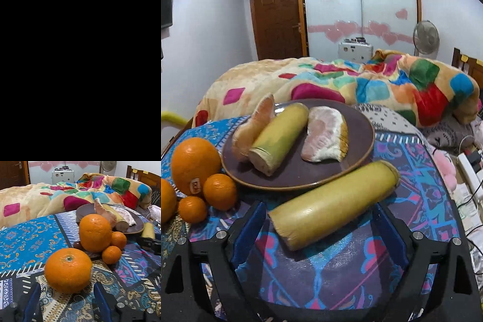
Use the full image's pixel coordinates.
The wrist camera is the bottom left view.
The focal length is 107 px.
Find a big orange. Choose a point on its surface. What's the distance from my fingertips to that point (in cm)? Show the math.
Where the fingertips would meet: at (67, 284), depth ≈ 13.1 cm
Big orange: at (68, 270), depth ≈ 11.6 cm
Ahead = object depth - fingertip depth = 11.6 - 13.1 = -1.5 cm
Right of the fingertips ≈ 0.1 cm
Down from the fingertips ≈ -2.0 cm
Total distance = √(ahead² + right² + down²) = √((-1.5)² + 0.1² + (-2.0)²) = 2.5 cm
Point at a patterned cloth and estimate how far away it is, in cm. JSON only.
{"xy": [22, 242], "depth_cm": 22.6}
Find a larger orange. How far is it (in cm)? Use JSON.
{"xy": [94, 232], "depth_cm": 15.1}
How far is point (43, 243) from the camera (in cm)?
21.5
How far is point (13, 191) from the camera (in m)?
0.575
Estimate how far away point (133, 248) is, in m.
0.194
